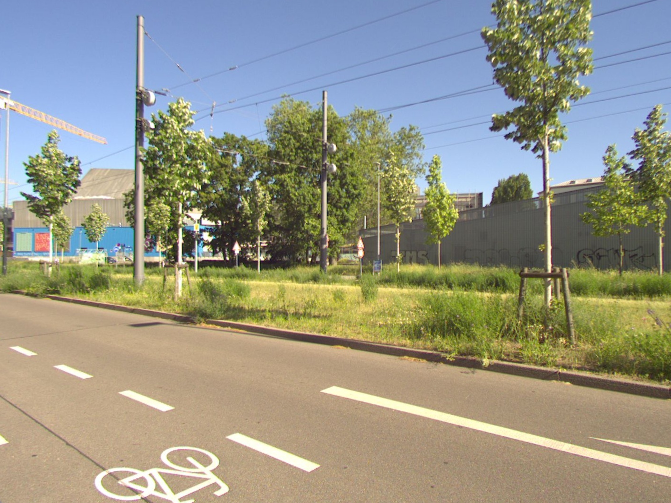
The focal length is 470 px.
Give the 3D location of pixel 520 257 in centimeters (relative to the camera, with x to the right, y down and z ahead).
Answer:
(1496, 49, 3802)

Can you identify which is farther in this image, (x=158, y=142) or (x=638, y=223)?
(x=638, y=223)

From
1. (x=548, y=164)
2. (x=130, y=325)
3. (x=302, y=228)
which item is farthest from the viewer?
(x=302, y=228)

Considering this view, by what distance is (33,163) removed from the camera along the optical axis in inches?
746

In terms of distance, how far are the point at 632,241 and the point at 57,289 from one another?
34128 mm

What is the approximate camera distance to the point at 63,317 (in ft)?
37.1

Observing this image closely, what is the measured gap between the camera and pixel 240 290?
13.8 metres

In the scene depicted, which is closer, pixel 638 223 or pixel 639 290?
pixel 639 290

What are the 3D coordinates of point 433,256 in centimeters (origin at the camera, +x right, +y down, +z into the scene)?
(910, 40, 4381)

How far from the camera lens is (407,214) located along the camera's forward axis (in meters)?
21.5

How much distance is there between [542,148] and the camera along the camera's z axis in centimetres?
744

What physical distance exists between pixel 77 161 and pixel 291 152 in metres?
29.9

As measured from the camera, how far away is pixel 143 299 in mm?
13768

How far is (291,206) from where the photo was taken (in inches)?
1955

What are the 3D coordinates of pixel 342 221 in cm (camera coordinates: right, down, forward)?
(77, -299, 4738)

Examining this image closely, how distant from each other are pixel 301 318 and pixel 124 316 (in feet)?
15.9

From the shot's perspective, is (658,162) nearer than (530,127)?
No

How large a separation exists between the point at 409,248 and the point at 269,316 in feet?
123

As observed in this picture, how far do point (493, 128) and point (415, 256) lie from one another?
126ft

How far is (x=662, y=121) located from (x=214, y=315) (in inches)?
591

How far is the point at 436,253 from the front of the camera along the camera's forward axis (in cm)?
4346

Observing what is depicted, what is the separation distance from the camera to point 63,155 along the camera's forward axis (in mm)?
20256

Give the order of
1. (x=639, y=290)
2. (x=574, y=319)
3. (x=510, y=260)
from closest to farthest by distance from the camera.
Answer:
(x=574, y=319) < (x=639, y=290) < (x=510, y=260)
